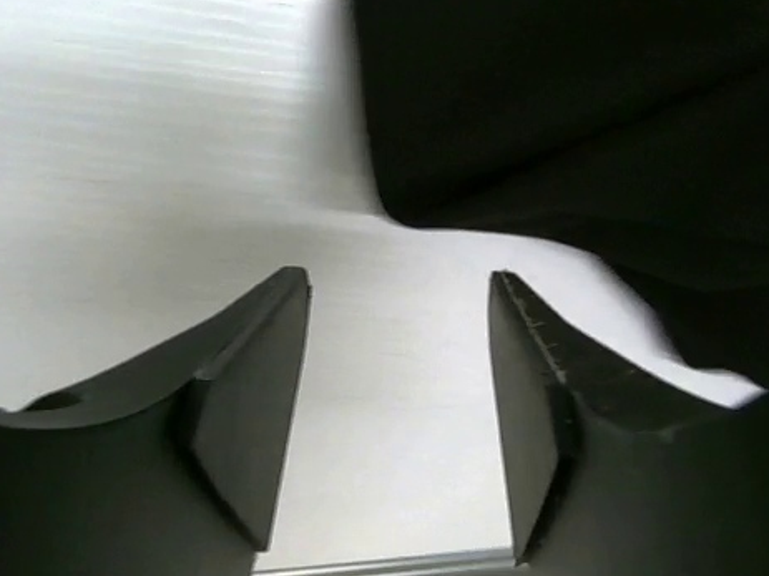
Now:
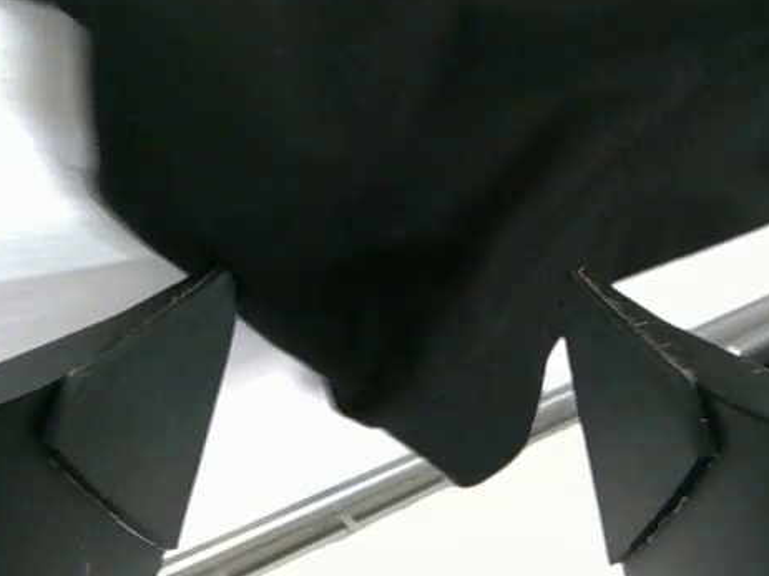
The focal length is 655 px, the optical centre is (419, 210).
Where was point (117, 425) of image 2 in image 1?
on the gripper
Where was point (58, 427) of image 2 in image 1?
on the gripper
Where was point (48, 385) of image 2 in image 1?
on the gripper
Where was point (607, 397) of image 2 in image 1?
on the gripper
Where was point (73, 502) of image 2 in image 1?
on the gripper
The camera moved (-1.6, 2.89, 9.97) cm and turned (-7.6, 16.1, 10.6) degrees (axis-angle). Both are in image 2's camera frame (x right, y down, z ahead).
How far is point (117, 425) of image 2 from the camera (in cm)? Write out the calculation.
In image 1: it moves with the camera, so can't triangulate
Estimated depth ≈ 9.3 cm
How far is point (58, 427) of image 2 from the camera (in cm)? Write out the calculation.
In image 1: it moves with the camera, so can't triangulate
Estimated depth ≈ 7.9 cm
